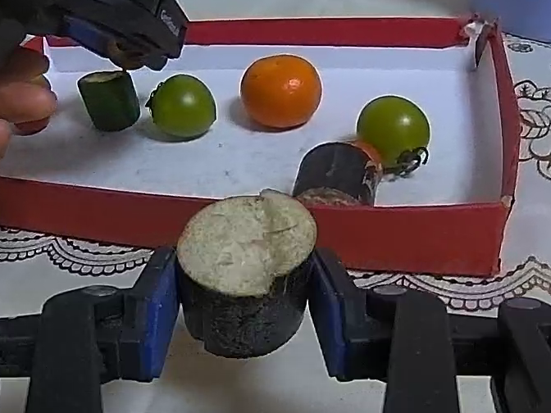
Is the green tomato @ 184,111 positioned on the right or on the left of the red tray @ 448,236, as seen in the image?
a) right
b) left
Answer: b)
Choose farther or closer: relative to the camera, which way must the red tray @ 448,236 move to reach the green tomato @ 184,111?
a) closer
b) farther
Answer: b)
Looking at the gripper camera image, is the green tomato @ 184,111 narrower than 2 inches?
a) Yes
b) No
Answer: a)
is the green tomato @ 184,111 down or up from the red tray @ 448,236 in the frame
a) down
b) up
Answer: b)
